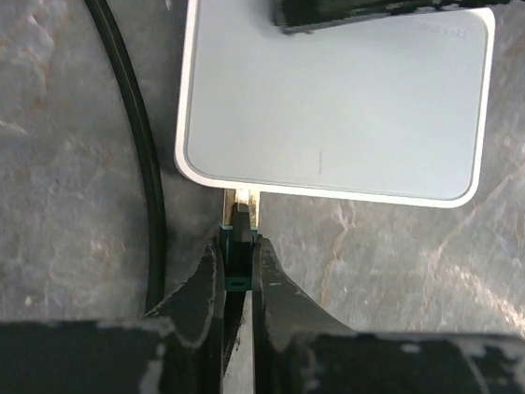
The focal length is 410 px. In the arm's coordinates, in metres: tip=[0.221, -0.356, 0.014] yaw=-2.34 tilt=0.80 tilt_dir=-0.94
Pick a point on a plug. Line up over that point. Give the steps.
Plug: at (241, 234)
Where the gripper would land: (238, 245)
Gap right in the picture ≈ -0.003 m
Gap up in the picture ≈ 0.009 m
Picture right, in the arm's axes = (cos(yaw), sin(yaw)) = (cos(-2.34), sin(-2.34)) = (-0.696, -0.718)
Picture up, in the arm's axes = (-sin(yaw), cos(yaw)) = (0.718, -0.696)
Move = gap right × picture right + gap up × picture up = -0.003 × (-0.696, -0.718) + 0.009 × (0.718, -0.696) = (0.009, -0.004) m
New position = tip + move = (0.221, -0.356) + (0.009, -0.004) = (0.230, -0.360) m
Distance to move = √(0.009² + (-0.004)²) = 0.010 m
Already lined up (within 0.02 m)? 0.010 < 0.02, so yes
